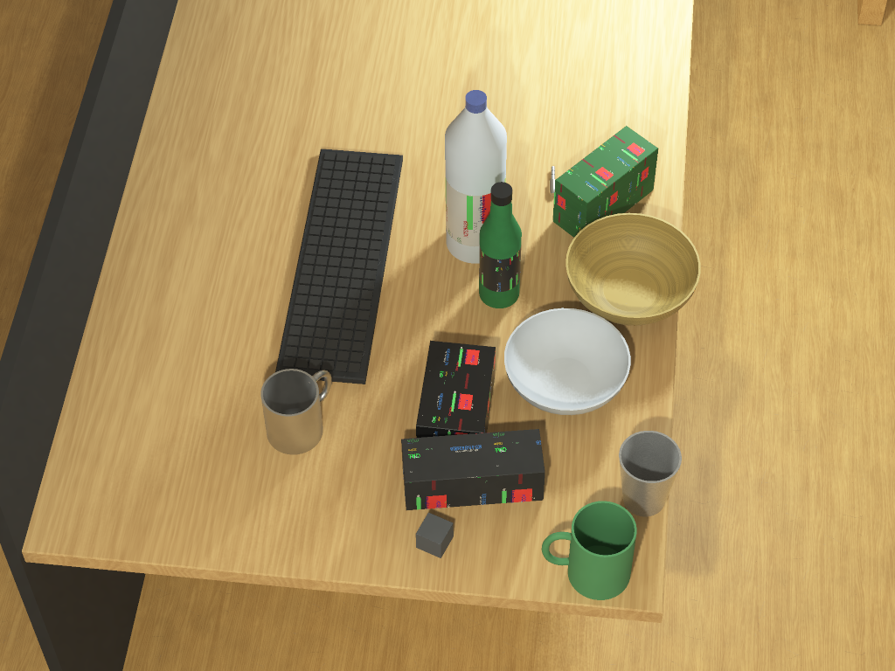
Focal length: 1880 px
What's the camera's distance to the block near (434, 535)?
2.51 metres
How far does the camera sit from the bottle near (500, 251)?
2.67 metres
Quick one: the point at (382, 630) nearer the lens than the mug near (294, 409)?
No
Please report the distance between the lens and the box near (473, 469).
2.52 metres
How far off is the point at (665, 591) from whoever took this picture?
3.27 metres
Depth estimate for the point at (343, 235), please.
2.84 metres
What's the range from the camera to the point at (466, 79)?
3.06 metres
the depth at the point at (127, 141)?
2.91 metres
